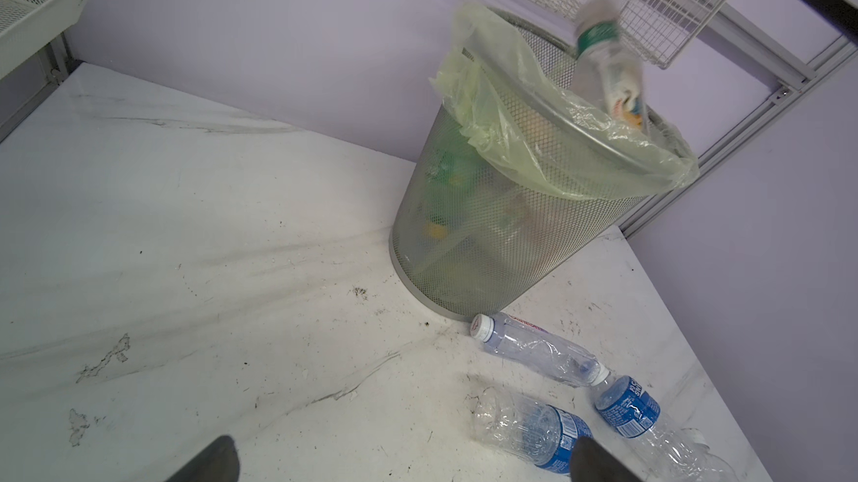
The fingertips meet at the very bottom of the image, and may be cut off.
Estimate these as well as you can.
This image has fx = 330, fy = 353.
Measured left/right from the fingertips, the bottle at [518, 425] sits thirteen centimetres right.
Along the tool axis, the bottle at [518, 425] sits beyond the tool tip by twenty centimetres.
